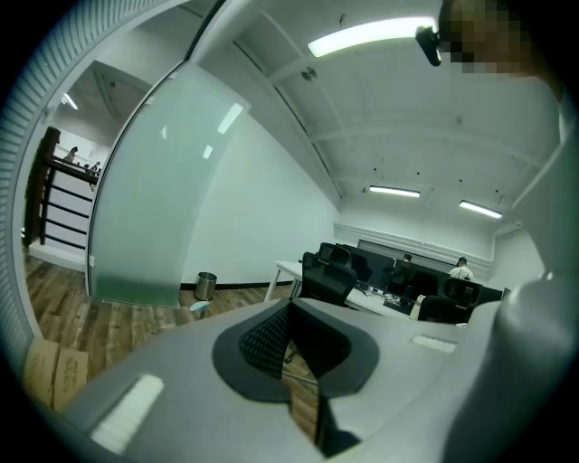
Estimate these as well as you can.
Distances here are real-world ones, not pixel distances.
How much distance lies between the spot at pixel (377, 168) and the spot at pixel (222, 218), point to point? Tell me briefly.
I'd say 12.5 feet.
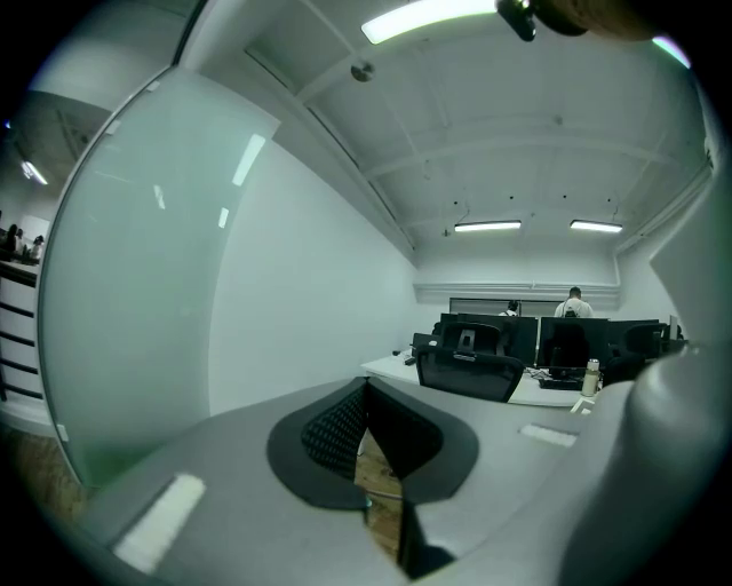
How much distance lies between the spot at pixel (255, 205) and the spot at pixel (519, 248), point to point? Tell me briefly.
I'd say 16.2 feet.
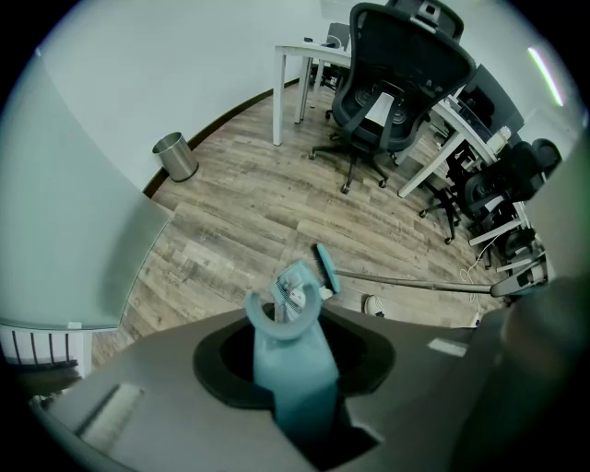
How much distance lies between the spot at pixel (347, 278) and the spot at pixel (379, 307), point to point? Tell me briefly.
I'd say 0.8 feet.
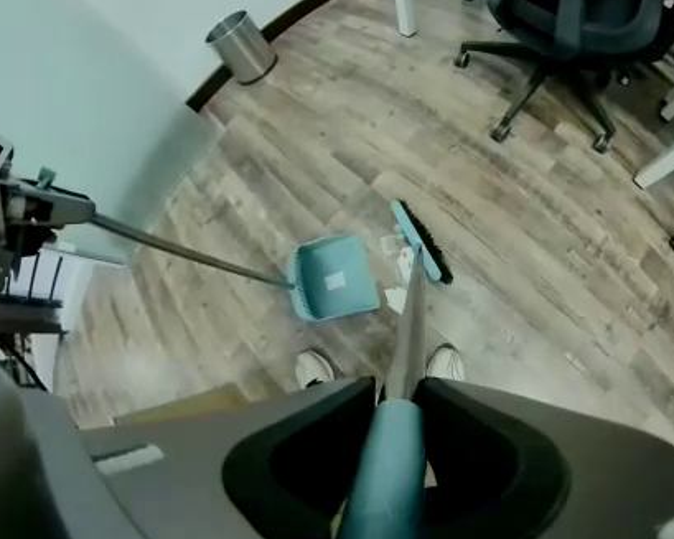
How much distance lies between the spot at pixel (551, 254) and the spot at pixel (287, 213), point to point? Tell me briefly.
I'd say 2.8 feet.
